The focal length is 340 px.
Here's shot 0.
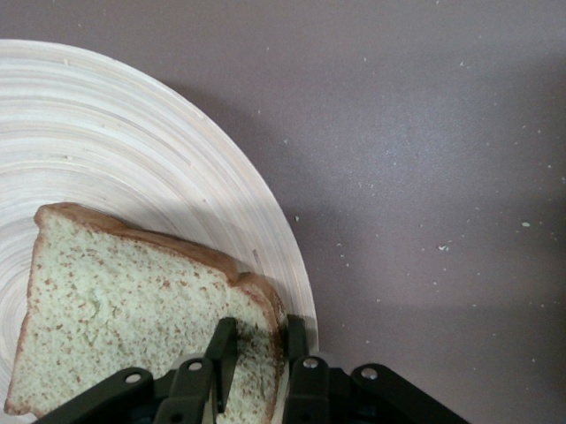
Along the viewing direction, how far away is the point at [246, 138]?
Looks like 193 mm.

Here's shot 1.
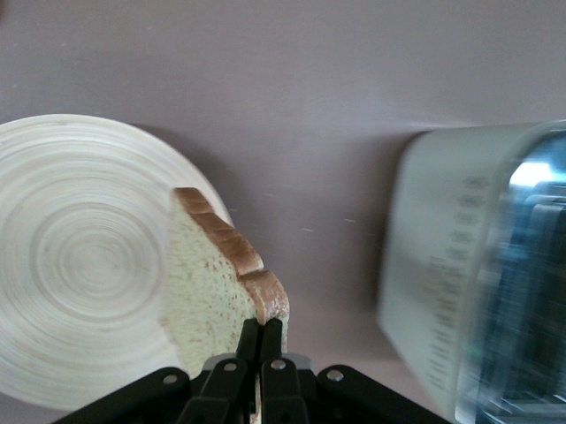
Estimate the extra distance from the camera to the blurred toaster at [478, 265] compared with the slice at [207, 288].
The blurred toaster at [478, 265] is 41 mm farther back.

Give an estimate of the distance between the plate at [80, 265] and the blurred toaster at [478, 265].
They're about 365 mm apart.

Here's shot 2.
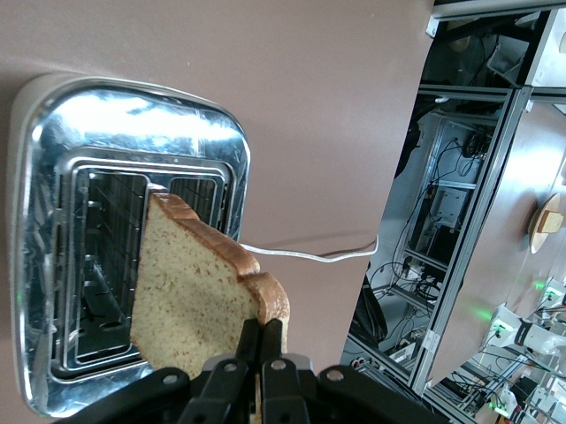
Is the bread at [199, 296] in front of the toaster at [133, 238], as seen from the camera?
yes

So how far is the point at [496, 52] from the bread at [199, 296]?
Looks like 1648 mm.

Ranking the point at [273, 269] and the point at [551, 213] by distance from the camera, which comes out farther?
The point at [551, 213], by depth.

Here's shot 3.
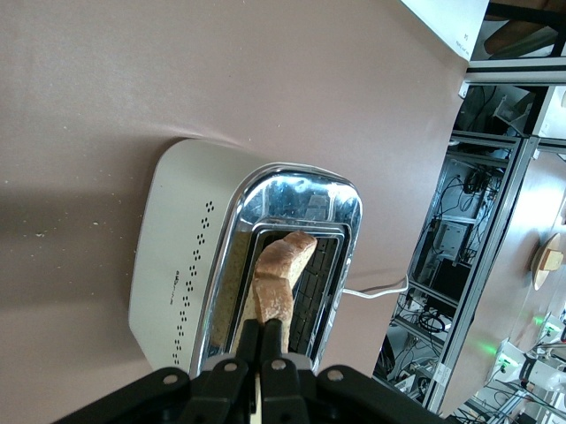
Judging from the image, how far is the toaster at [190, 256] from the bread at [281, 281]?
That's roughly 129 mm.

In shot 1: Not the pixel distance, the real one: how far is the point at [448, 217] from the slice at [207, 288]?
I'd say 189 mm.

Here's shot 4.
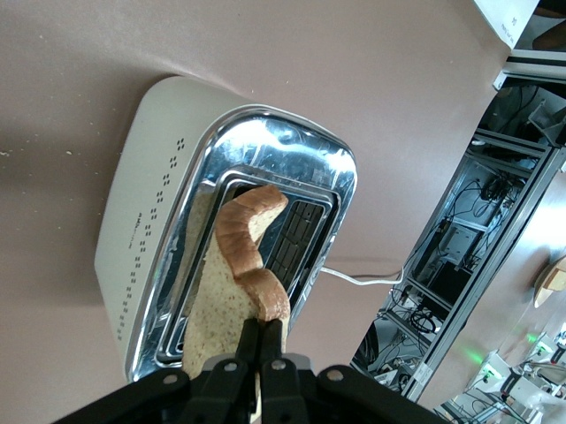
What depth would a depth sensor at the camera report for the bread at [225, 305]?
Estimated at 166 mm.

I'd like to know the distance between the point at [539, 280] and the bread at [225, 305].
Close to 1908 mm.

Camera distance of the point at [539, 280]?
Approximately 1598 mm.

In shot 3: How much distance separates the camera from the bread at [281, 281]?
167 mm or so.

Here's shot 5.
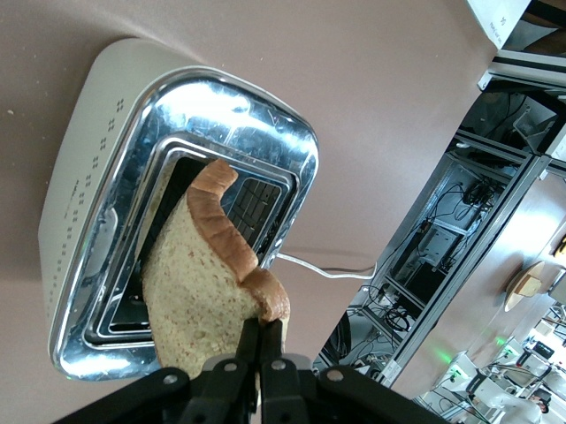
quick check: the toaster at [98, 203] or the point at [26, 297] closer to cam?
The toaster at [98, 203] is closer.

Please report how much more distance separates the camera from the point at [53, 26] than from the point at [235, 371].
Around 167 mm, I think.

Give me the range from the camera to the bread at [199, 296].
About 171 mm from the camera.

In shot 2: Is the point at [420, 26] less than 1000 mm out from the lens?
yes

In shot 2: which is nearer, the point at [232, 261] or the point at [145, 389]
I'd say the point at [145, 389].

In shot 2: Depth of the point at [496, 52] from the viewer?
That's 1371 mm.

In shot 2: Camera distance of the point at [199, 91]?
Estimated at 412 mm.

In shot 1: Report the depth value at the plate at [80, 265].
About 353 mm.

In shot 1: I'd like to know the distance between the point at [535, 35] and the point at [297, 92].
Somewhere around 263 mm.

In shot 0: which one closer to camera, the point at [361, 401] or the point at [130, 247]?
the point at [361, 401]

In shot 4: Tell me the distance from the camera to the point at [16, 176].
Depth: 304 mm.

